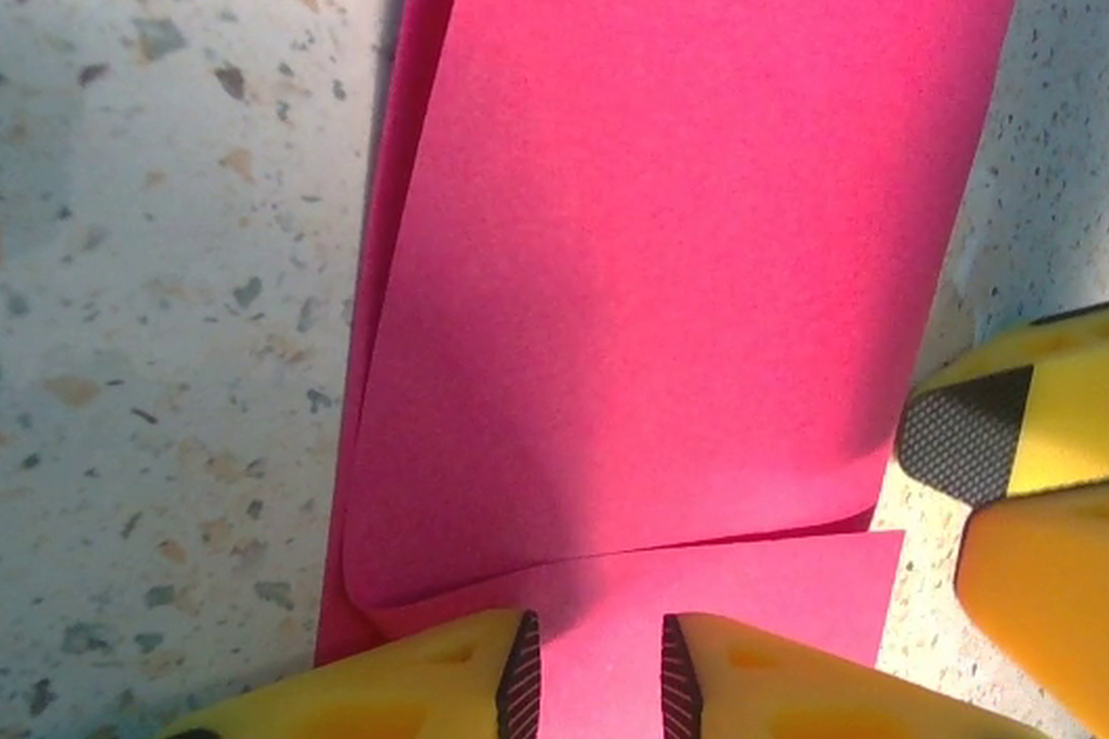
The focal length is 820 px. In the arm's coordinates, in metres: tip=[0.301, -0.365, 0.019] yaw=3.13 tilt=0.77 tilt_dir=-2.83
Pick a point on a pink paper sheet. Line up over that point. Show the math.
Pink paper sheet: at (718, 68)
Going straight down, the gripper lands at: (559, 620)
Offset right in the picture ≈ 0.023 m
Offset up in the picture ≈ 0.064 m
Picture right, in the arm's axes = (cos(yaw), sin(yaw)) = (cos(3.13), sin(3.13)) = (-1.000, 0.012)
Picture up, in the arm's axes = (-sin(yaw), cos(yaw)) = (-0.012, -1.000)
Move = offset right · picture right + offset up · picture up = 0.023 · (-1.000, 0.012) + 0.064 · (-0.012, -1.000) = (-0.024, -0.064) m
Goal = tip + move = (0.301, -0.365) + (-0.024, -0.064) = (0.277, -0.429) m
Length of the move = √((-0.024)² + (-0.064)²) = 0.068 m
Lined up before moving (within 0.02 m)? 0.068 ≥ 0.02, so no
